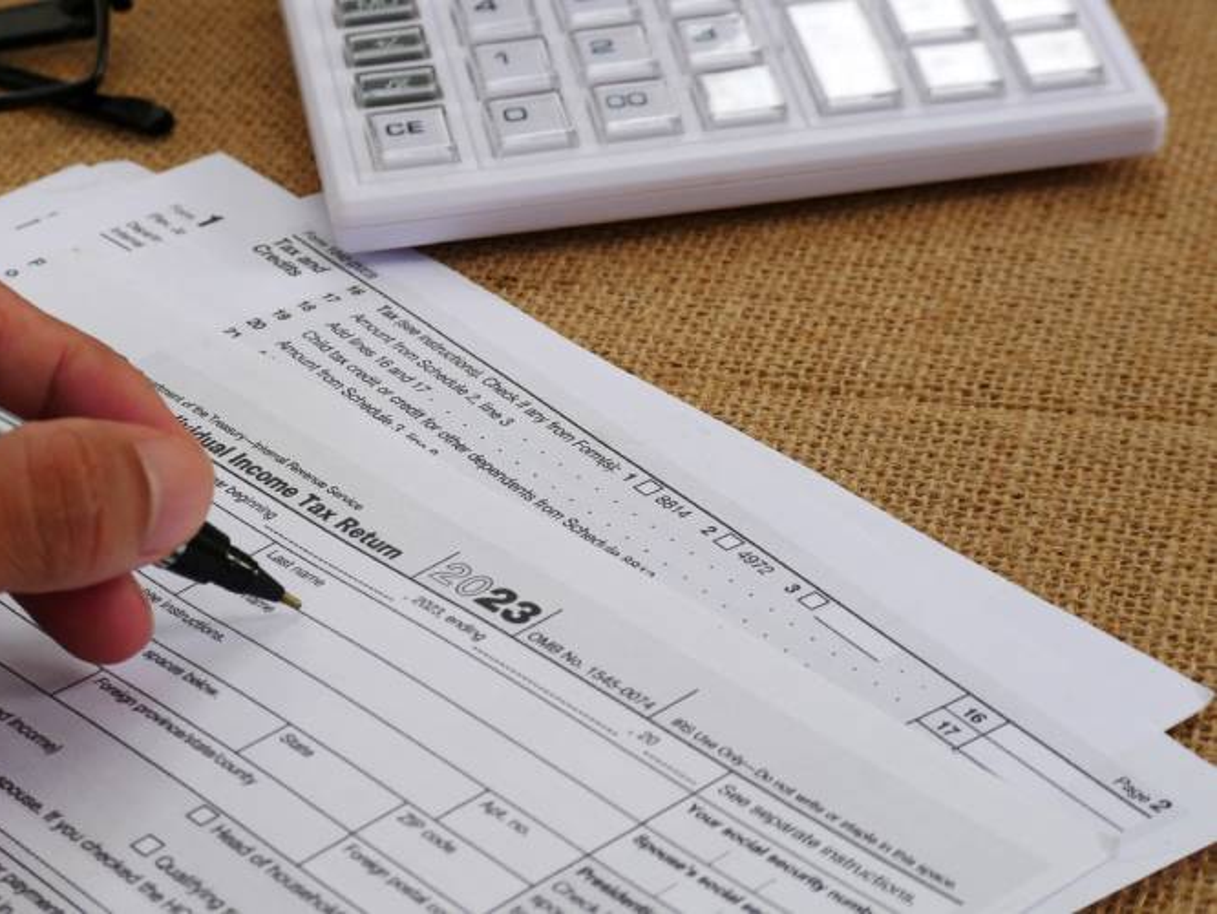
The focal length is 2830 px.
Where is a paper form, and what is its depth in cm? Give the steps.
Position in the image: (742, 483)
Edge pixels: (21, 191), (1199, 702)
Size in pixels = sqrt((1199 - 21)^2 + (702 - 191)^2) = 1284 px
Real size ≈ 20.5 cm
Depth = focal length * real size / size in pixels = 2830 * 20.5 / 1284 = 45.2 cm
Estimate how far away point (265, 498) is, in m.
0.46
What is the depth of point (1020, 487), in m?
0.47
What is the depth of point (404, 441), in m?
0.47
